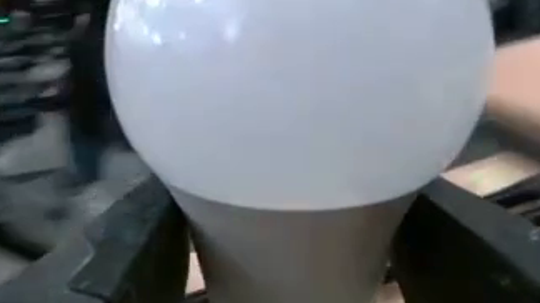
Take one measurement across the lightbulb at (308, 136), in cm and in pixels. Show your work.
Physical span ≈ 5.0 cm
Endpoints: (106, 46), (421, 186)
Span in the image = √((421 − 106)² + (186 − 46)²) = 345 px
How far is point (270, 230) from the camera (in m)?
0.08
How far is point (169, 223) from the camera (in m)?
0.08
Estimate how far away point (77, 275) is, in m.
0.06
